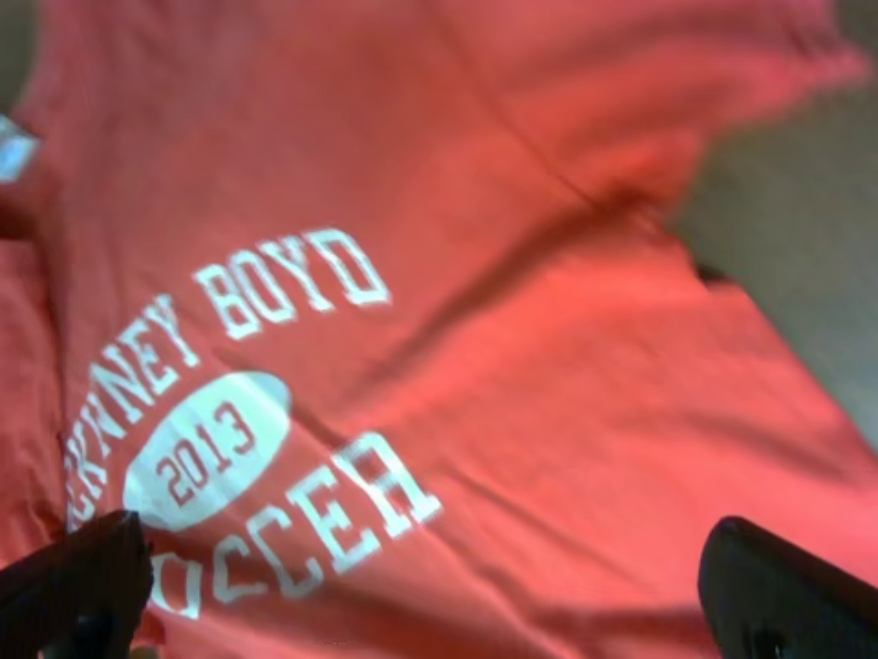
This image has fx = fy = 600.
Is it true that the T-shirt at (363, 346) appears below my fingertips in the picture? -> no
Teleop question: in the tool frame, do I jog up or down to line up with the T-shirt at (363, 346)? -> down
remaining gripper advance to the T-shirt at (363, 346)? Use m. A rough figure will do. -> 0.18m
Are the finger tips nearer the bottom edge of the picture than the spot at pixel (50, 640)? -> no
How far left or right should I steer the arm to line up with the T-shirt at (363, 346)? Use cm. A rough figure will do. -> 3cm to the left
